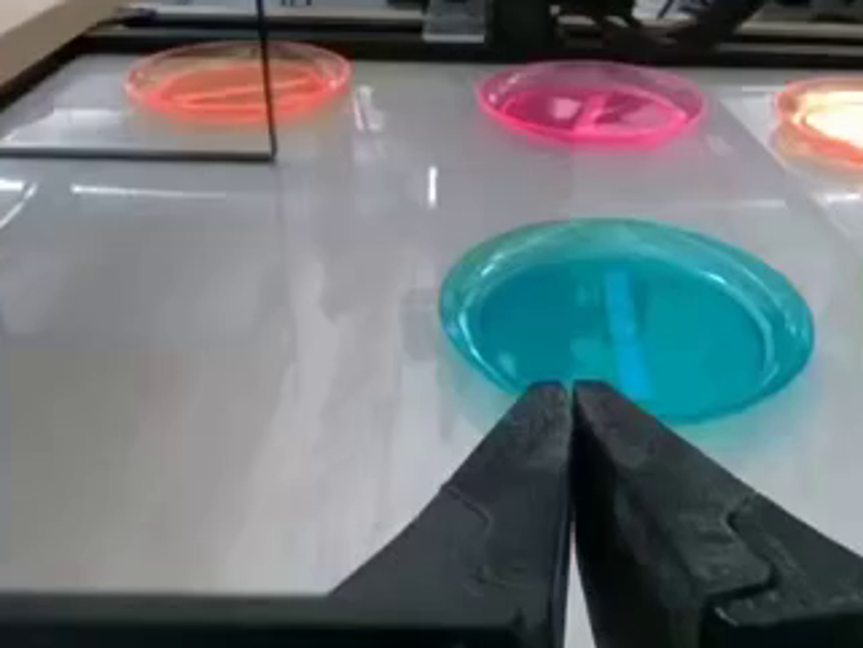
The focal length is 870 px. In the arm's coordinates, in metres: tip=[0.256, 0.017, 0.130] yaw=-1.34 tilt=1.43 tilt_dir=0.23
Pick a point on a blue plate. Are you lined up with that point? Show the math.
Blue plate: at (625, 302)
Spot straight below the gripper: below the image
Offset right in the image ≈ 0.052 m
Offset up in the image ≈ 0.266 m
Image right, in the arm's axes = (cos(yaw), sin(yaw)) = (cos(-1.34), sin(-1.34)) = (0.229, -0.973)
Image up, in the arm's axes = (-sin(yaw), cos(yaw)) = (0.973, 0.229)
Move = offset right × image right + offset up × image up = 0.052 × (0.229, -0.973) + 0.266 × (0.973, 0.229) = (0.271, 0.010) m
Goal = tip + move = (0.256, 0.017) + (0.271, 0.010) = (0.527, 0.027) m
Distance to move = √(0.271² + 0.010²) = 0.271 m
Lined up (within 0.02 m)? 0.271 ≥ 0.02, so no
